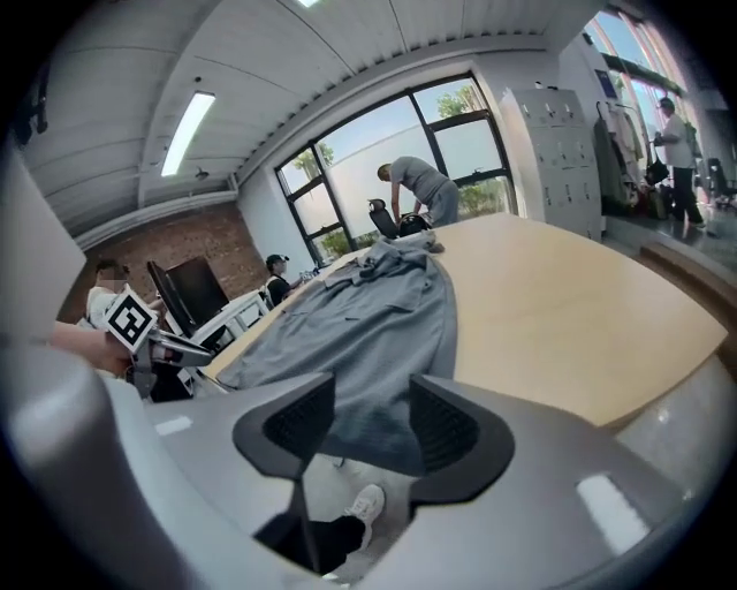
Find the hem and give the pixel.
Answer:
(371, 454)

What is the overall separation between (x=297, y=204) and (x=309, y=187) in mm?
419

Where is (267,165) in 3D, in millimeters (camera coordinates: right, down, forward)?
(-1832, -2176, 2326)

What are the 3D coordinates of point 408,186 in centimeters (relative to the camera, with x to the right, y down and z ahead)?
(32.8, -100.9, 149.7)

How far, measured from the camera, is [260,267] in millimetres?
3292

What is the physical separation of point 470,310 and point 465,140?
8.844ft

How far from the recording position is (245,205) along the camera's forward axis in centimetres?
281.1

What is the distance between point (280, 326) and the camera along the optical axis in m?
0.405

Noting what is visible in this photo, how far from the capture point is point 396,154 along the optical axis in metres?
2.068

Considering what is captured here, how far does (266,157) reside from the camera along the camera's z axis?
2194 mm

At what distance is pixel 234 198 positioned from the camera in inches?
104.31

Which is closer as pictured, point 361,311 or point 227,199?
point 361,311

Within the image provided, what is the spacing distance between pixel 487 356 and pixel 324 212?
3.154 m

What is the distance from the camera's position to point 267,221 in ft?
9.380

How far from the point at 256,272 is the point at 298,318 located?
11.767 feet

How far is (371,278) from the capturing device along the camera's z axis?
0.471 m

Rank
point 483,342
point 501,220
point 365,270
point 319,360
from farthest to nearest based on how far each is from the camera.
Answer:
1. point 501,220
2. point 365,270
3. point 319,360
4. point 483,342

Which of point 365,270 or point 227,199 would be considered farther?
point 227,199
